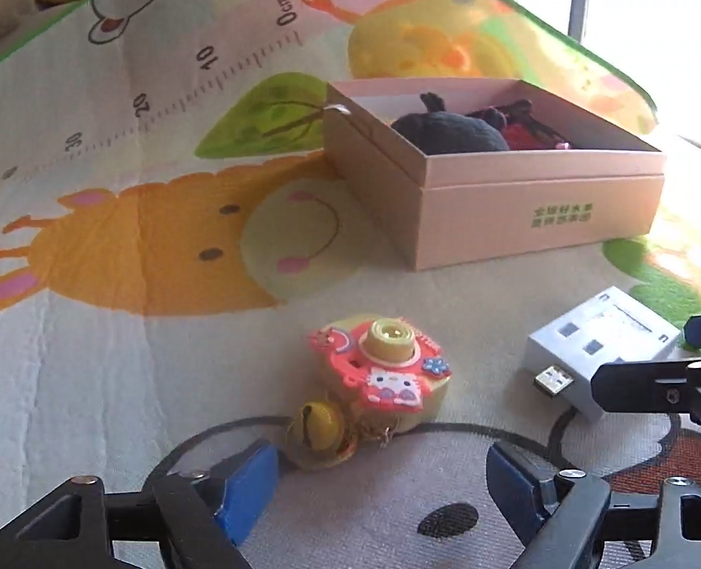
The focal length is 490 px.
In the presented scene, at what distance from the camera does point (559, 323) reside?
213 millimetres

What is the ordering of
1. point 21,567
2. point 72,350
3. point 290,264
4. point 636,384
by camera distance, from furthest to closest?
point 290,264 > point 72,350 > point 636,384 > point 21,567

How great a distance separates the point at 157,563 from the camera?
13.1 cm

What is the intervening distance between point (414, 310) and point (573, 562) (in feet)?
0.626

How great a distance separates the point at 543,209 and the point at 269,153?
11.21 inches

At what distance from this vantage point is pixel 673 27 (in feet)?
6.108

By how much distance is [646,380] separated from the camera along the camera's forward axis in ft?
0.498

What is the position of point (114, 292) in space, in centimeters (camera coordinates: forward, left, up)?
(26.5, 13.8, -0.2)

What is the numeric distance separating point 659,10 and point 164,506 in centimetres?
285.9

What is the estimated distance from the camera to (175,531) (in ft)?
0.240

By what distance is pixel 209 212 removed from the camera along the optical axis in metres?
0.346

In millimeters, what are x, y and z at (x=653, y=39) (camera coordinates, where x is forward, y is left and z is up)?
(2011, -1558, 1347)

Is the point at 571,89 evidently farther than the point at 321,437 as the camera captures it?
Yes

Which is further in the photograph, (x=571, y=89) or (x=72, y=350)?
(x=571, y=89)

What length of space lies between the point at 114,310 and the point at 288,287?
0.326 ft

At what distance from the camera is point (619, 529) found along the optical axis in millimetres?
77

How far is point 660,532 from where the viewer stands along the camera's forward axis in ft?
0.208
